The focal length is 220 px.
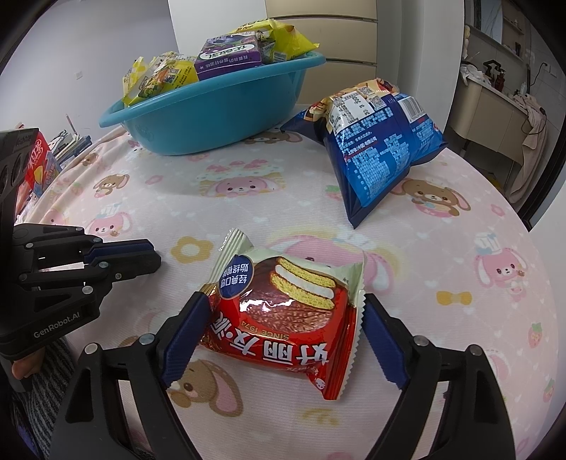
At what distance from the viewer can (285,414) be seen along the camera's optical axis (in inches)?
3.45

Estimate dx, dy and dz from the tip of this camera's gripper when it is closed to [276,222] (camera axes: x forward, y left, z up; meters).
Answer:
(0.038, 0.006, 0.047)

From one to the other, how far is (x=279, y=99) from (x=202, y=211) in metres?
0.159

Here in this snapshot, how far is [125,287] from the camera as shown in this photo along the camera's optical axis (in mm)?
140

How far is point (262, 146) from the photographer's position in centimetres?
24.0

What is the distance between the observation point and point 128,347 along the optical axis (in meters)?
0.064

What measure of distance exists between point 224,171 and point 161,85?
12.4cm

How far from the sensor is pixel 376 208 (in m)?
0.169

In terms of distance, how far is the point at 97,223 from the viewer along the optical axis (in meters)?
0.193

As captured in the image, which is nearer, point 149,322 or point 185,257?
point 149,322

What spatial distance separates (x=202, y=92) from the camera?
0.142m

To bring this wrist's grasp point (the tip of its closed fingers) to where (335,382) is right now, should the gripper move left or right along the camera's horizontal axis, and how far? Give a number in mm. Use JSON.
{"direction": "right", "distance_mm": 24}

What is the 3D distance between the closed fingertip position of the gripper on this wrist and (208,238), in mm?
77

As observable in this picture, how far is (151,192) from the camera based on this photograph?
211 millimetres

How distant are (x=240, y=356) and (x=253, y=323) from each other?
0.071ft

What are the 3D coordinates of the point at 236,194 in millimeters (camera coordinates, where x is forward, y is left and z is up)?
(191, 41, 37)

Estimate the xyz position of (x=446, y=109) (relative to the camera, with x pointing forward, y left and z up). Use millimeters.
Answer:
(807, -937, 723)

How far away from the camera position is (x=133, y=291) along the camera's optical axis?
0.138 metres

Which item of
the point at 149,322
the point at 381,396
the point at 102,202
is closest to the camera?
the point at 381,396

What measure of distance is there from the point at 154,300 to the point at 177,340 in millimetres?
80

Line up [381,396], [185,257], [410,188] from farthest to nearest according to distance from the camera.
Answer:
1. [410,188]
2. [185,257]
3. [381,396]

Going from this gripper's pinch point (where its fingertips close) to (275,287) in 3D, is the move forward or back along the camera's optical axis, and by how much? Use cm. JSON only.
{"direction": "back", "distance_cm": 2.5}

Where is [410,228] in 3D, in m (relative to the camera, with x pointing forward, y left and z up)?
(0.153, -0.103, 0.006)

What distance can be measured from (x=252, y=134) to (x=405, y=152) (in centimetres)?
18.1

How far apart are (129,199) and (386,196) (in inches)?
10.93

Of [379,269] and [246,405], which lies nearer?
[246,405]

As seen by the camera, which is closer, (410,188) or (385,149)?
(385,149)
